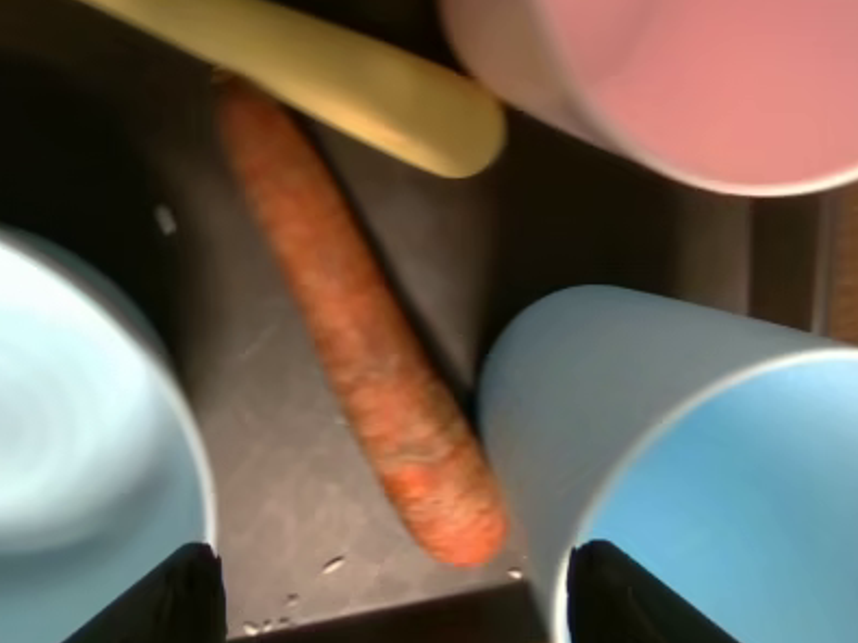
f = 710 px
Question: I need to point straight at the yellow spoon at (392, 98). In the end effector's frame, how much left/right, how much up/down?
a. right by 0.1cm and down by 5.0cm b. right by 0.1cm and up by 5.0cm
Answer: b

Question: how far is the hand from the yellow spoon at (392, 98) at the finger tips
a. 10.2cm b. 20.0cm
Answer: a

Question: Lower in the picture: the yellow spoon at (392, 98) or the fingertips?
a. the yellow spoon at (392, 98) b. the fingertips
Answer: b

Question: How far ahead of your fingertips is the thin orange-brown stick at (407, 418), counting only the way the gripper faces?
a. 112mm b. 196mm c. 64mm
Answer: c

